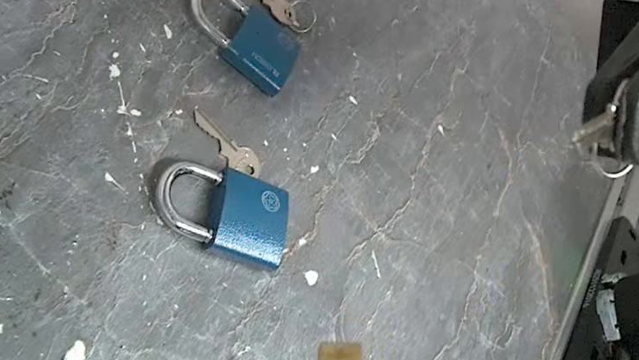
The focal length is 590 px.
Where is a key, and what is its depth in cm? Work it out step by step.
Position in the image: (238, 155)
Endpoints: (196, 124), (259, 173)
Apparent size = √((259 - 196)² + (173 - 124)²) = 80 px
True size ≈ 3.8 cm
Distance = focal length · true size / apparent size = 590 · 3.8 / 80 = 28.0 cm
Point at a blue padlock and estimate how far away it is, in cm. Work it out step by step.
Position in the image: (244, 228)
Endpoints: (208, 247), (236, 171)
Apparent size = √((236 - 208)² + (247 - 171)²) = 81 px
True size ≈ 3.4 cm
Distance = focal length · true size / apparent size = 590 · 3.4 / 81 = 24.8 cm
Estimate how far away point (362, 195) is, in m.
0.33
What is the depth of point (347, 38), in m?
0.38
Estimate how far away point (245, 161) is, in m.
0.29
